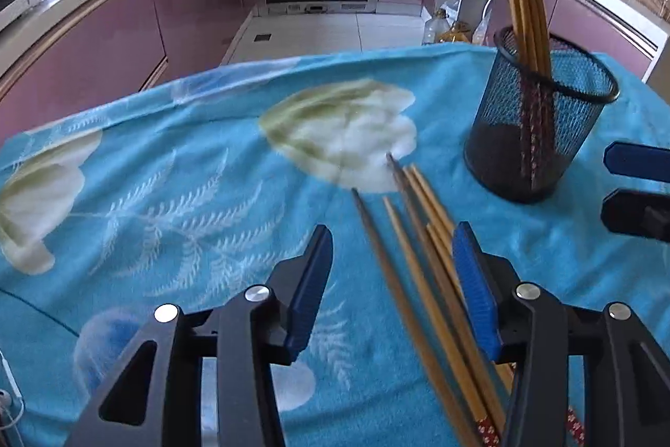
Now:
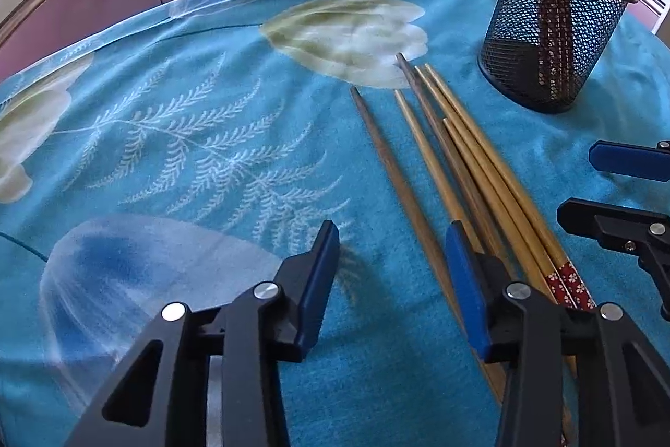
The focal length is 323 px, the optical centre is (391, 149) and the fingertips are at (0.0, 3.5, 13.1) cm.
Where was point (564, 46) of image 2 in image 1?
[544, 145]
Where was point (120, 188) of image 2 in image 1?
[143, 281]
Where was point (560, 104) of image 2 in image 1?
[540, 193]
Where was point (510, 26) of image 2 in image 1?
[496, 120]
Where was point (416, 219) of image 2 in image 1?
[403, 312]
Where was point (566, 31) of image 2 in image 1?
[548, 133]
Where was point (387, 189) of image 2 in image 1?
[376, 292]
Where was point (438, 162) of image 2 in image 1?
[420, 267]
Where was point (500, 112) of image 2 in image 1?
[481, 208]
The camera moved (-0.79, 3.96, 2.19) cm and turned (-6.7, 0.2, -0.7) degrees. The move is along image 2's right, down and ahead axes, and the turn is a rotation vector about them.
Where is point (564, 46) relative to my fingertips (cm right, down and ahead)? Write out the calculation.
In image 1: (544, 145)
Lens distortion: too large to triangulate
Depth ~ 16.6 cm
Right of the camera ~ 10.3 cm
Down from the camera ~ -6.2 cm
From the fingertips = (right, down, depth) - fingertips = (10.3, -6.2, 16.6) - (0.0, 3.5, 13.1) = (10.3, -9.7, 3.5) cm
Between the fingers? no
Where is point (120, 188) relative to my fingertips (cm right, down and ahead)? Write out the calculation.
In image 1: (143, 281)
Lens distortion: too large to triangulate
Depth ~ 12.2 cm
Right of the camera ~ -14.1 cm
Down from the camera ~ 2.0 cm
From the fingertips = (right, down, depth) - fingertips = (-14.1, 2.0, 12.2) - (0.0, 3.5, 13.1) = (-14.1, -1.5, -0.9) cm
Between the fingers? no
